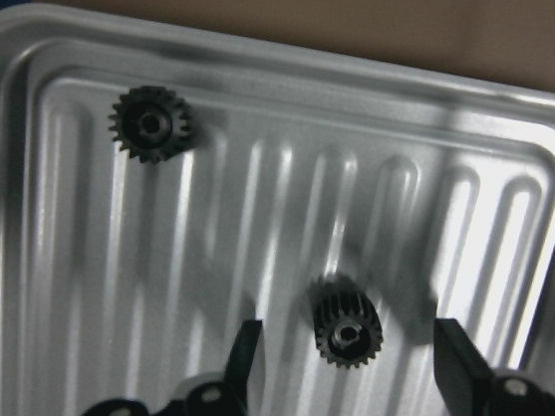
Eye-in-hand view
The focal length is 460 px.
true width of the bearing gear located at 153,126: 22 mm
